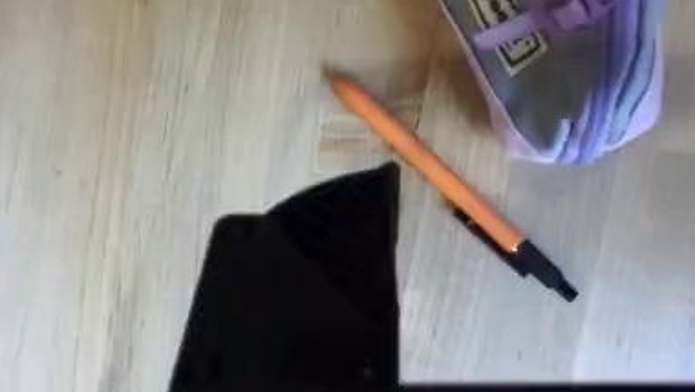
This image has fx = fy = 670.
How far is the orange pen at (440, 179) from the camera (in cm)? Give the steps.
Real size ~ 15.4 cm
Edges: (326, 75), (570, 299)
Apparent size = sqrt((570 - 326)**2 + (299 - 75)**2) = 331 px
Distance = focal length * real size / apparent size = 670 * 15.4 / 331 = 31.2 cm
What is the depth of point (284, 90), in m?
0.32
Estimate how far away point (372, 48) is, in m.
0.32
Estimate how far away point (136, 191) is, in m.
0.34
